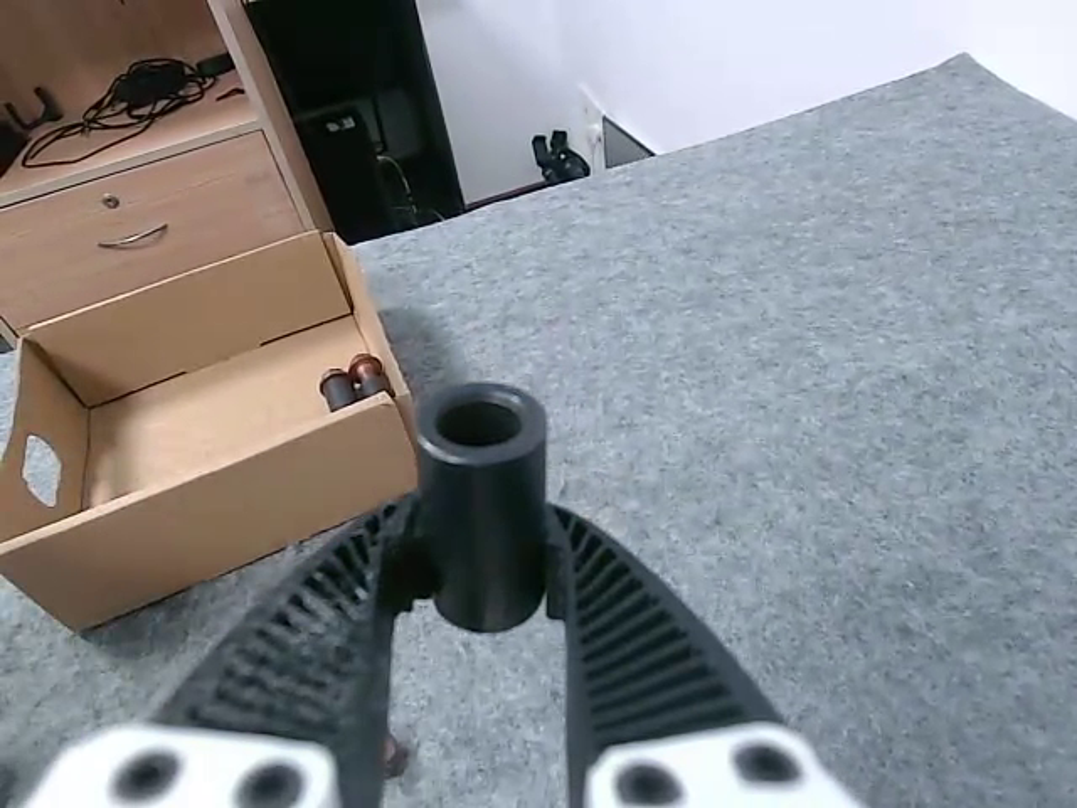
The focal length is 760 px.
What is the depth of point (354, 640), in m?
0.095
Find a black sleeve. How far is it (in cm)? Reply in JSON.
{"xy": [482, 478], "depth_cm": 11.1}
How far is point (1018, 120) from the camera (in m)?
0.535
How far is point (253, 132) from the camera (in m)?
1.134
